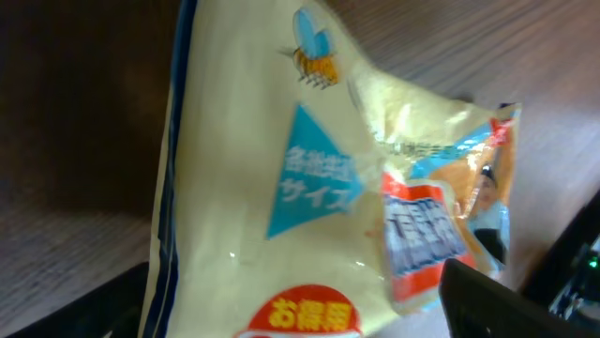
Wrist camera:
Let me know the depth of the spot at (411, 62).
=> The camera is 160 millimetres from the spot at (411, 62).
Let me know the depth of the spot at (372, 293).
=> The camera is 89 millimetres from the spot at (372, 293).
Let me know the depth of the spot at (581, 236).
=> The camera is 408 millimetres from the spot at (581, 236).
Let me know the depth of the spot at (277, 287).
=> The camera is 77 millimetres from the spot at (277, 287).
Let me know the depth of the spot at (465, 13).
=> The camera is 174 millimetres from the spot at (465, 13).
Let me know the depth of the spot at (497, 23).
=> The camera is 193 millimetres from the spot at (497, 23).
